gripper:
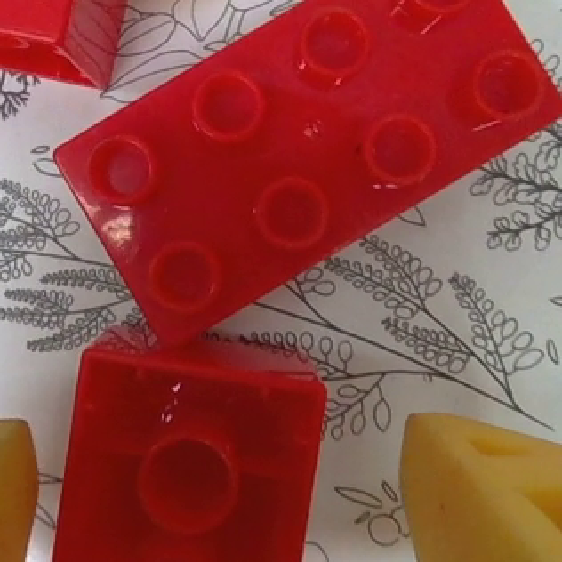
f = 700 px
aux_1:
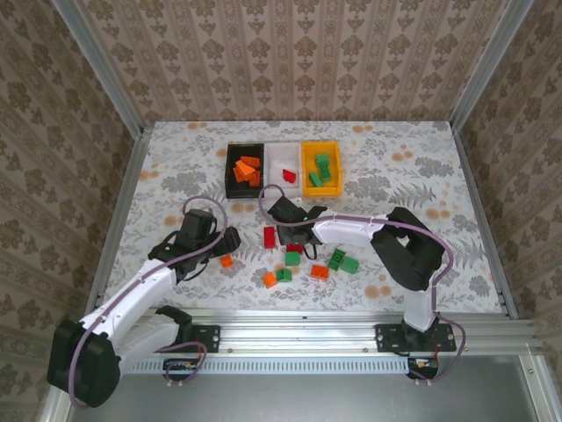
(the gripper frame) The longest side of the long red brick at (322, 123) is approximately 6.3 cm.
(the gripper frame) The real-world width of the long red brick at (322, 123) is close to 3.1 cm.
